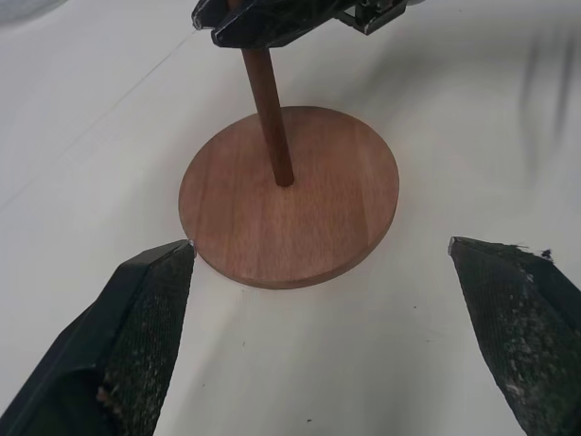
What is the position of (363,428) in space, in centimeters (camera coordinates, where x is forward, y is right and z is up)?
(15.9, 3.2, -9.1)

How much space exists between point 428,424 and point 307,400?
0.052 meters

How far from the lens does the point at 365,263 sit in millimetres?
205

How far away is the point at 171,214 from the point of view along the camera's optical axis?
0.784 feet

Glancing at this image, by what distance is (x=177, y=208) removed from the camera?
0.241m

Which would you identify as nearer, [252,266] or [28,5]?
[252,266]

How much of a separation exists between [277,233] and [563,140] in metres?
0.189

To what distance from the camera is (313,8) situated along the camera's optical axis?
0.142 meters

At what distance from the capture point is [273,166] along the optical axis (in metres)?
0.218

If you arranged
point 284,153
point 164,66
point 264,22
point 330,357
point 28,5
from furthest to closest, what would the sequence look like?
point 28,5, point 164,66, point 284,153, point 330,357, point 264,22

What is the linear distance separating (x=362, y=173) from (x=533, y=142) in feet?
0.367

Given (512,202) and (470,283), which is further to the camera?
(512,202)

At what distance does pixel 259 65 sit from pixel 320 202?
0.309 ft

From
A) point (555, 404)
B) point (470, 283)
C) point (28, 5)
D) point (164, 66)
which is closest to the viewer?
point (555, 404)

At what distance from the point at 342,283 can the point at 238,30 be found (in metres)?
0.131

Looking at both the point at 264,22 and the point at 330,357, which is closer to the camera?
the point at 264,22

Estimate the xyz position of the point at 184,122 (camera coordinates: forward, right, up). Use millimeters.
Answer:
(287, -81, 74)

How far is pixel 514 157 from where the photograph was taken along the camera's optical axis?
0.230m

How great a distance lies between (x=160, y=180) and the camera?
0.256 meters

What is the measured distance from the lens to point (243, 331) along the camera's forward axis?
0.630ft

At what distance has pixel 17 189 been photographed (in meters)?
0.271

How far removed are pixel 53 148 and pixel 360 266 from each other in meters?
0.254

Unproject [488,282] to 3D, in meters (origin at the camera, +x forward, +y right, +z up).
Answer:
(0.084, 0.045, -0.015)
